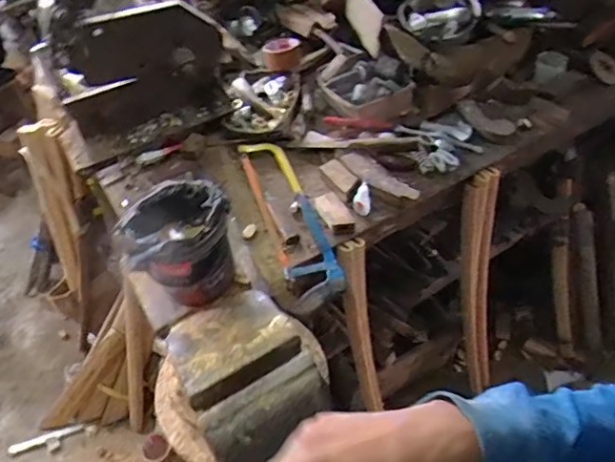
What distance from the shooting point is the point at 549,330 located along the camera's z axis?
1.876 meters

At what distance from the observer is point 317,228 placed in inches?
41.47

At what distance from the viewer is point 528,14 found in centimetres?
144.8

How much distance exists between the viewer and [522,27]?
4.829 feet

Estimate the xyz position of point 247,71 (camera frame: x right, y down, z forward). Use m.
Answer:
(-0.152, -0.403, 1.332)

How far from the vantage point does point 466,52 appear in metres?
1.414

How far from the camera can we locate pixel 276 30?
4.825 ft

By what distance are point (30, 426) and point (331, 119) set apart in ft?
4.109

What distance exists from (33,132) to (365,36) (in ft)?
2.747

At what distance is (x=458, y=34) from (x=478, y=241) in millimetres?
533

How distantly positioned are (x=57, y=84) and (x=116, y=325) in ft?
2.256

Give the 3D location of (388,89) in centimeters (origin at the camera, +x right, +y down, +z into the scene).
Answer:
(19.3, -33.8, 127.1)

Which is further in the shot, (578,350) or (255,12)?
(578,350)

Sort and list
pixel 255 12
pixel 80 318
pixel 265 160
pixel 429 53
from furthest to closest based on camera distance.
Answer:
pixel 80 318, pixel 255 12, pixel 429 53, pixel 265 160

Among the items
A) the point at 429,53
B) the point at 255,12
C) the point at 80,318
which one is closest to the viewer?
the point at 429,53

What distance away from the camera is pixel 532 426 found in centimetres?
34.5

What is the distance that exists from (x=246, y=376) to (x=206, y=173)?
0.630 meters

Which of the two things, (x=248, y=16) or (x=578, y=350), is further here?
(x=578, y=350)

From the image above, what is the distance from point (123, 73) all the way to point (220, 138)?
288 mm

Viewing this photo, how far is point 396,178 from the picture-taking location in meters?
1.124

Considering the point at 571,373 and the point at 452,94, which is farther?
the point at 571,373

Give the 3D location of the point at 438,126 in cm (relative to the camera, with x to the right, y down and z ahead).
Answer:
(31.0, -24.8, 126.6)

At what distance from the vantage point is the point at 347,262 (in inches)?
41.89
